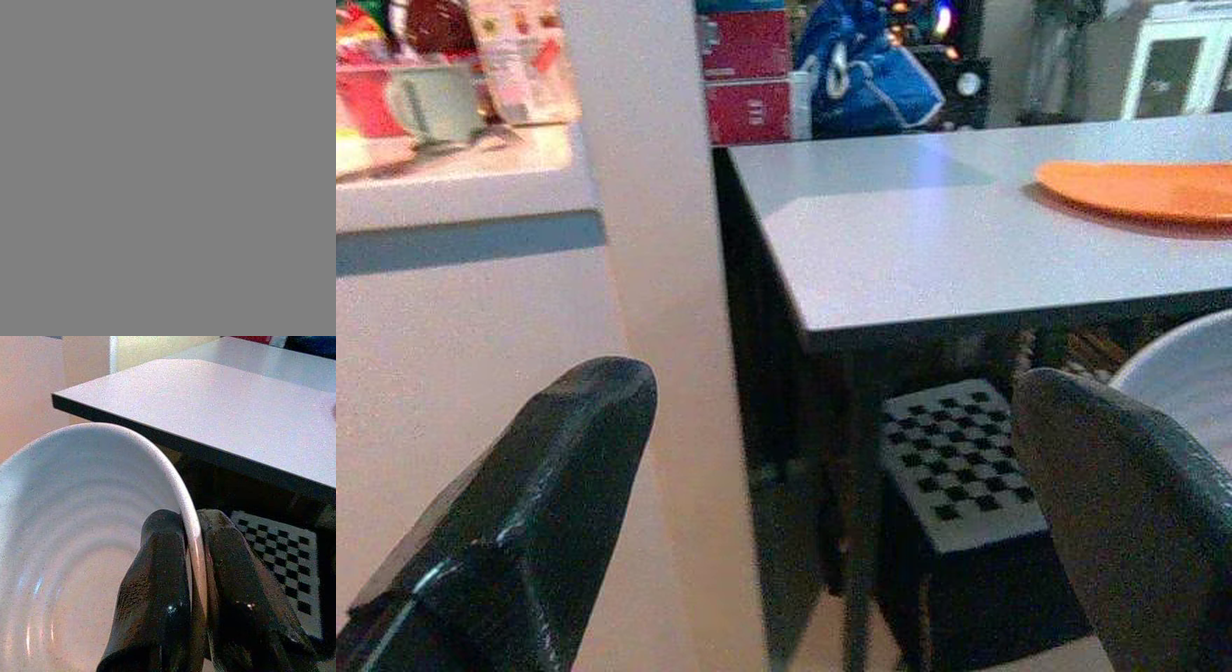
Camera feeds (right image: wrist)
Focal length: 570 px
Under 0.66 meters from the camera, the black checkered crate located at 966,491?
No.

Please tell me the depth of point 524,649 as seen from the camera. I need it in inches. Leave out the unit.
2.4

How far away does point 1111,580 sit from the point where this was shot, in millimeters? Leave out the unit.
75

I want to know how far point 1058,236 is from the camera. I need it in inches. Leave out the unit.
19.5

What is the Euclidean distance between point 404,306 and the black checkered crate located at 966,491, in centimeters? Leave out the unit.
76.9

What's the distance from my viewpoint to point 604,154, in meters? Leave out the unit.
0.430

